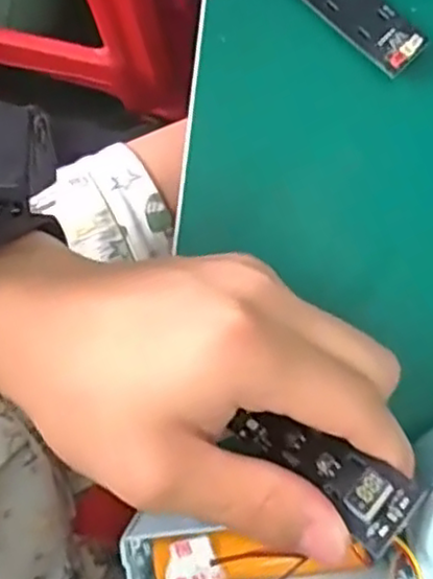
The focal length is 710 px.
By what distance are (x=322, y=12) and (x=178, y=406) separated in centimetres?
18.1

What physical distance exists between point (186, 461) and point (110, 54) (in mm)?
764

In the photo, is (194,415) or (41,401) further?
(41,401)

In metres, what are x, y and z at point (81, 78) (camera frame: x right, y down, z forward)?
(-0.182, -0.284, 0.934)

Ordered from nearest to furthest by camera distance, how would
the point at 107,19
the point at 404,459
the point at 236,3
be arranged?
the point at 404,459 < the point at 236,3 < the point at 107,19

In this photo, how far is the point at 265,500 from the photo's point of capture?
21.0 cm

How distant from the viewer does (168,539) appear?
248 mm

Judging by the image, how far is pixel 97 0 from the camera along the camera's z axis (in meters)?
0.772

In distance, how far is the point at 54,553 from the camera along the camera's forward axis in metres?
0.431

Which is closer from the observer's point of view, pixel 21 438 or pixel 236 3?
pixel 236 3

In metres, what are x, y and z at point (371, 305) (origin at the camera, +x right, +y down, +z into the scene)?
(0.062, 0.006, 0.281)

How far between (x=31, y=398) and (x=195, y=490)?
6.3cm

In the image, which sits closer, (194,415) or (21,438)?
(194,415)

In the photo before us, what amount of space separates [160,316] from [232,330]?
0.025m

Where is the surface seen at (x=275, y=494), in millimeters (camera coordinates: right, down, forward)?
(17, 58, 210)

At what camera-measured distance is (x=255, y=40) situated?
295 millimetres

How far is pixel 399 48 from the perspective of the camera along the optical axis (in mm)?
282

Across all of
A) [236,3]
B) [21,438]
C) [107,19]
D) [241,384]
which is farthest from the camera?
[107,19]

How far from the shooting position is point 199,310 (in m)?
0.209

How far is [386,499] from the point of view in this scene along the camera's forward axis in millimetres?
213

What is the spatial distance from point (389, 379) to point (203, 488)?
6.9cm

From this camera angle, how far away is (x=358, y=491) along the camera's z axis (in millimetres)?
214
